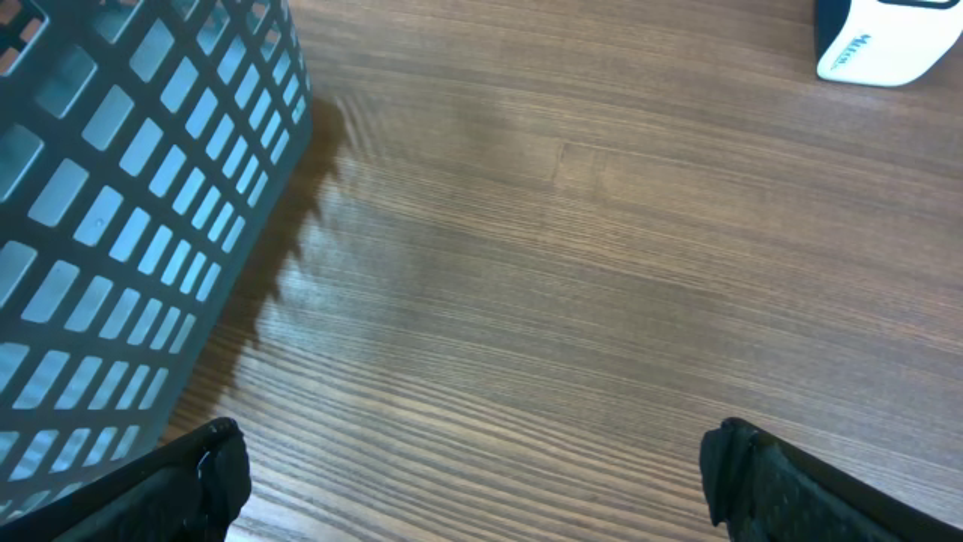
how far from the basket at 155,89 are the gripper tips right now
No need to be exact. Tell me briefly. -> 0.23 meters.
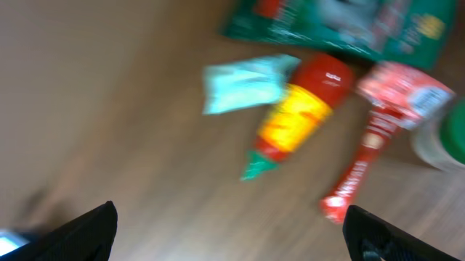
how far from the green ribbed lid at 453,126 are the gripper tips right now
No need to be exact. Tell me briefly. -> 0.22 meters.
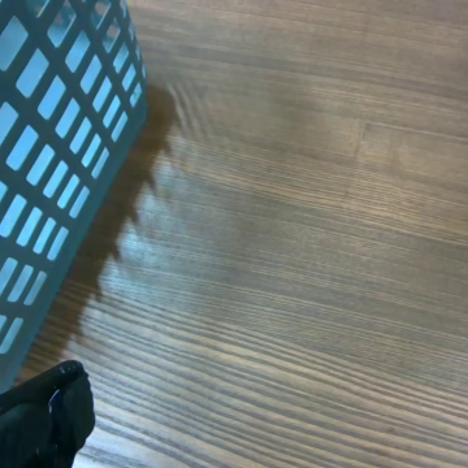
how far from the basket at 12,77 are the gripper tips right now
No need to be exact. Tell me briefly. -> 0.23 meters.
